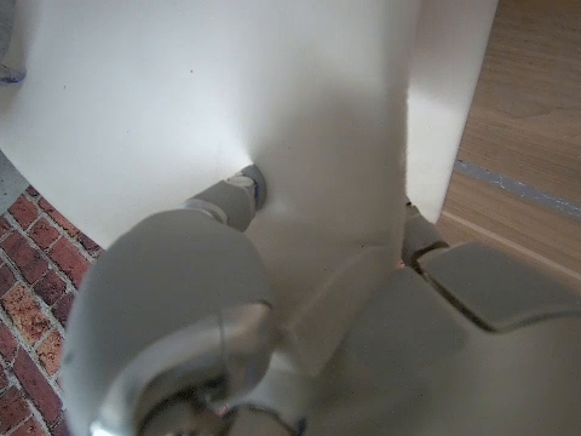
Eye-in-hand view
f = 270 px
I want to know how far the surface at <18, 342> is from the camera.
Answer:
62.4 centimeters.
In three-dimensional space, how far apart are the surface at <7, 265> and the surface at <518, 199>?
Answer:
110.4 centimeters.
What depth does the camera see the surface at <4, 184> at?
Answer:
82.9 centimeters.
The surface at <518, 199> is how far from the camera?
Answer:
31.2 centimeters.
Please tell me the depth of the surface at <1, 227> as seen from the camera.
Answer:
77.1 centimeters.
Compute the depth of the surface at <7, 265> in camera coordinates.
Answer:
71.6 centimeters.
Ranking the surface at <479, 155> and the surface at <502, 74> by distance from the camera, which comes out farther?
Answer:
The surface at <479, 155>.
